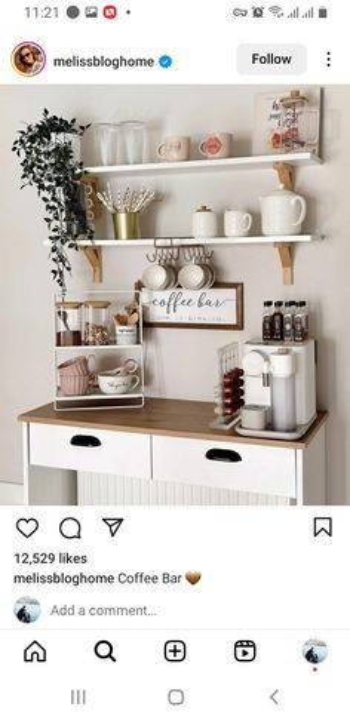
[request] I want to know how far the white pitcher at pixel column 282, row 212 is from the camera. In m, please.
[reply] 3.24
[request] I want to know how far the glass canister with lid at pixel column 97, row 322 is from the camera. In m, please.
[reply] 3.65
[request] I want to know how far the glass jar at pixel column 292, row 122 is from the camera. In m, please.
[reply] 3.29
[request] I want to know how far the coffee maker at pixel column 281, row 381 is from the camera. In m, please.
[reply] 3.12
